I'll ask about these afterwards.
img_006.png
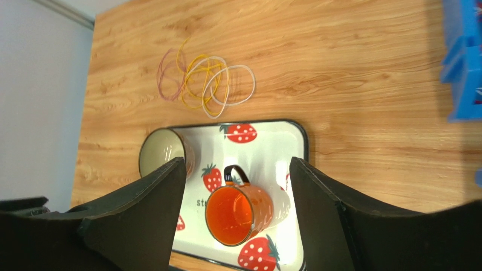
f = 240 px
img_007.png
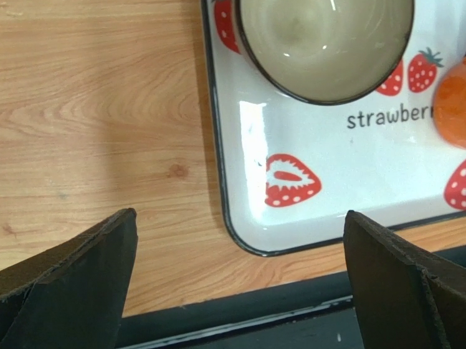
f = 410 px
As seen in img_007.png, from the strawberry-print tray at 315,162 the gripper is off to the left.
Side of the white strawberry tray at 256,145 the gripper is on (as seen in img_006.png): left
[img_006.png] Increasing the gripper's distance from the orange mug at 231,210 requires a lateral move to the right.
